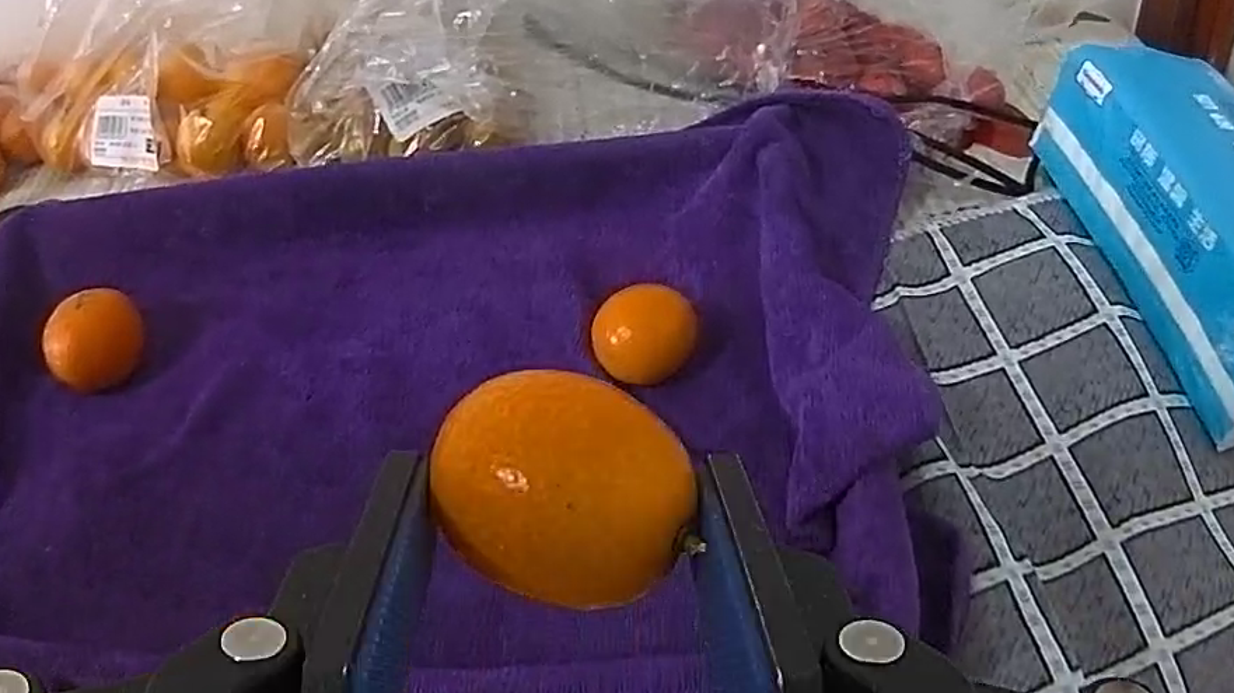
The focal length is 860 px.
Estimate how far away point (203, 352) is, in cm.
30.6
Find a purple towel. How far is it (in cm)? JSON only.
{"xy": [324, 312], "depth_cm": 31.7}
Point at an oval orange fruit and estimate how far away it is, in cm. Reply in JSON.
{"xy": [558, 483], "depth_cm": 10.5}
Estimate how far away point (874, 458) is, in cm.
20.9
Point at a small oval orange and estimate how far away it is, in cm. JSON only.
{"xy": [643, 325], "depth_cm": 26.6}
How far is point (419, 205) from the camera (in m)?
0.334
